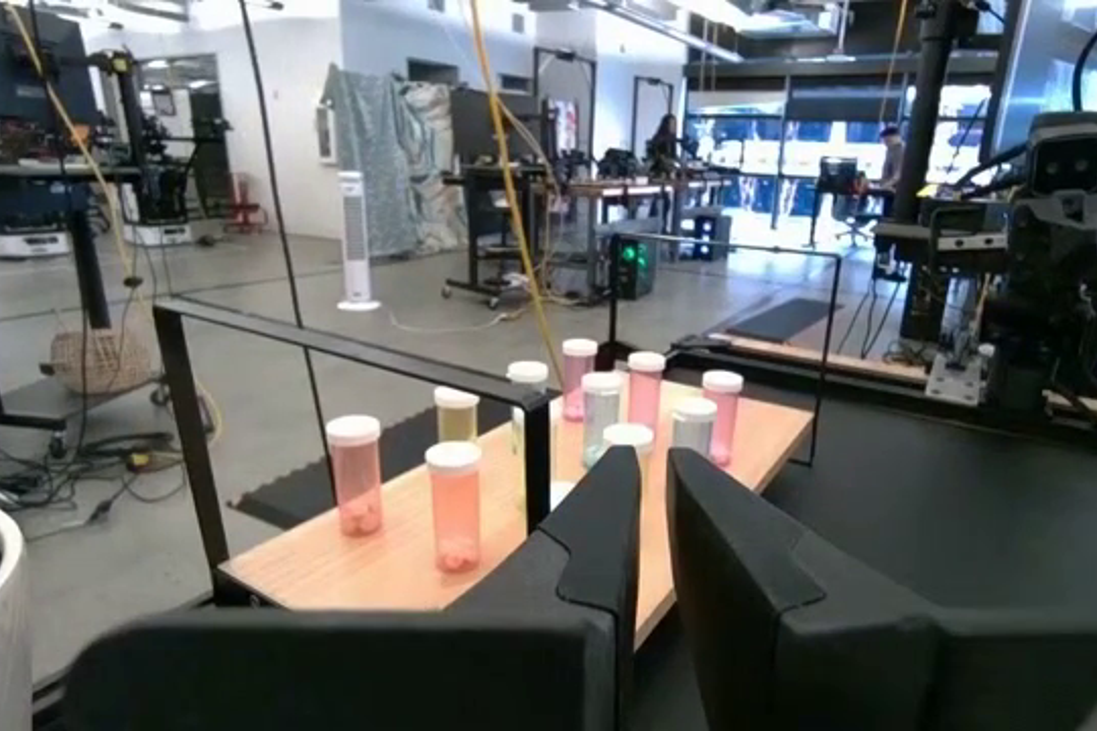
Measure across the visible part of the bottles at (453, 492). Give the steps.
Physical size ≈ 6.2 cm
Opposite edges: (453, 441), (453, 571)
Apparent size = 571 − 441 = 130 px
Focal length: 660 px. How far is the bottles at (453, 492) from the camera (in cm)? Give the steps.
Distance from the camera = focal length × physical size / apparent size = 660 × 6.2 / 130 = 31.5 cm
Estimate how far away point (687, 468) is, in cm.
9.6
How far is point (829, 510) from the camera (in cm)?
48.6
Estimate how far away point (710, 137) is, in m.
4.867
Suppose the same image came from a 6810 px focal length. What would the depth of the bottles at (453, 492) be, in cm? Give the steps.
Distance from the camera = focal length × physical size / apparent size = 6810 × 6.2 / 130 = 324.8 cm
